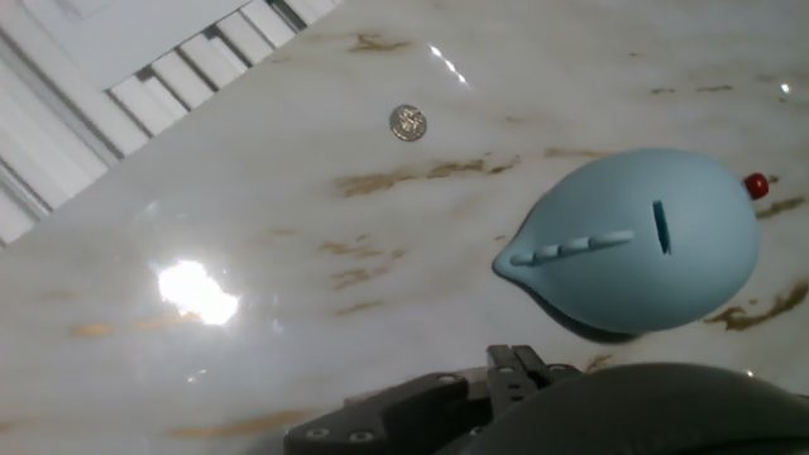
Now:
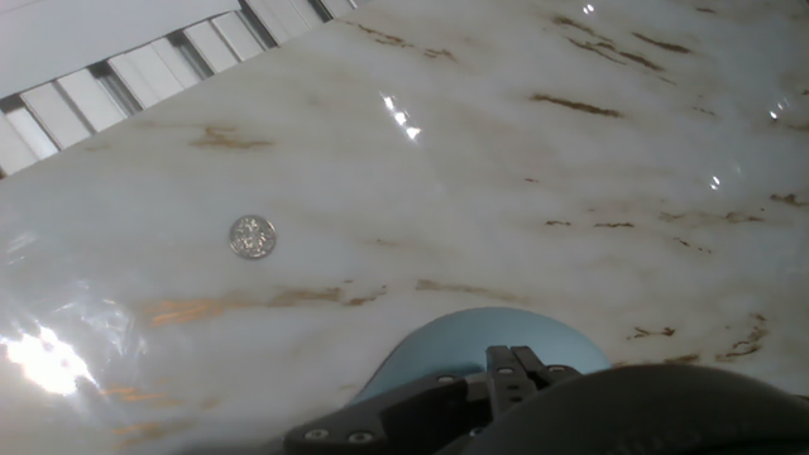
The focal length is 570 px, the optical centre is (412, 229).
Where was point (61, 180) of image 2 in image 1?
[260, 88]
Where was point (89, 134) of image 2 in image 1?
[271, 50]
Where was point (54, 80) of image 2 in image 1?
[239, 9]
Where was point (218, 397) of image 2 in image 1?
[403, 248]
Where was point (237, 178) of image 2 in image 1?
[388, 75]
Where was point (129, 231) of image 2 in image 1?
[316, 124]
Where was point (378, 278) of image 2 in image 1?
[512, 149]
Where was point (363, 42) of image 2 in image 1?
out of view
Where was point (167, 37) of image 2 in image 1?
out of view
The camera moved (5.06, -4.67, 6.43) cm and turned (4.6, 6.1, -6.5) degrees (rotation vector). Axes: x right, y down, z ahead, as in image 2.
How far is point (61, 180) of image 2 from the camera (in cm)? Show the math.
Match in image 1: (260, 88)
Lens distortion: small
Without the rotation = (260, 88) rotated by (-4.6, -6.1, 6.5) degrees = (211, 112)
Shift in x = 211 - 61 = 150 px
Pixels from centre = 211 - 412 = -201 px
Depth = (focal length · move right - pixels from centre · move ahead) / shift = (570 · 5.06 - (-201) · 6.43) / 150 = (2884.2 - (-1292.43)) / 150 = 4176.63 / 150 = 27.8 cm
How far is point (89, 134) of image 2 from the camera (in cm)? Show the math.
Match in image 1: (271, 50)
Lens distortion: small
Without the rotation = (271, 50) rotated by (-4.6, -6.1, 6.5) degrees = (228, 76)
Shift in x = 228 - 89 = 139 px
Pixels from centre = 228 - 412 = -184 px
Depth = (focal length · move right - pixels from centre · move ahead) / shift = (570 · 5.06 - (-184) · 6.43) / 139 = (2884.2 - (-1183.12)) / 139 = 4067.32 / 139 = 29.3 cm
